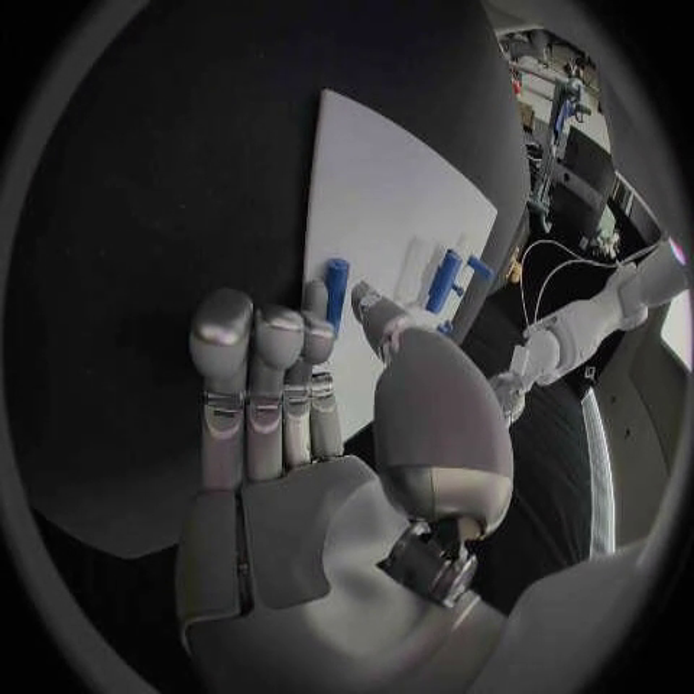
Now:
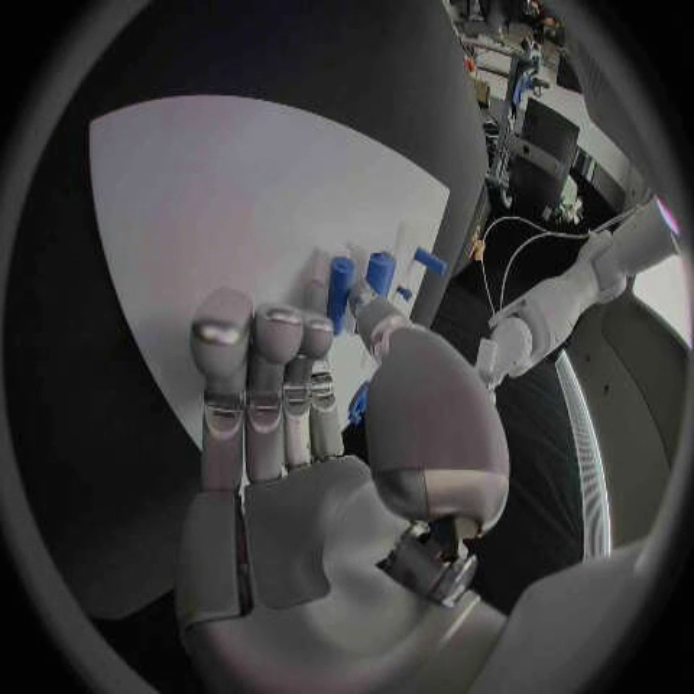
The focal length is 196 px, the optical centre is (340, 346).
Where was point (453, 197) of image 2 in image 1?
[500, 216]
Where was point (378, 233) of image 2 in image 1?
[448, 236]
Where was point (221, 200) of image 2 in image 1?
[377, 186]
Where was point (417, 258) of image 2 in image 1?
[469, 263]
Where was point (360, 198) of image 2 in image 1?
[442, 208]
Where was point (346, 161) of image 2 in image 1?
[439, 181]
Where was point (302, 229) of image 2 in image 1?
[410, 221]
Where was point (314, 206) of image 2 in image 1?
[418, 207]
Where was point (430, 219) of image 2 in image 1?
[481, 232]
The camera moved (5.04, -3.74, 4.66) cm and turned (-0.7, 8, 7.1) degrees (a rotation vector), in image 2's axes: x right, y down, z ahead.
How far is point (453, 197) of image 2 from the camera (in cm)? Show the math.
Match in image 1: (500, 216)
Lens distortion: too large to triangulate
Depth ≈ 29.0 cm
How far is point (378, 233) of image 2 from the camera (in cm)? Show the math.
Match in image 1: (448, 236)
Lens distortion: too large to triangulate
Depth ≈ 16.5 cm
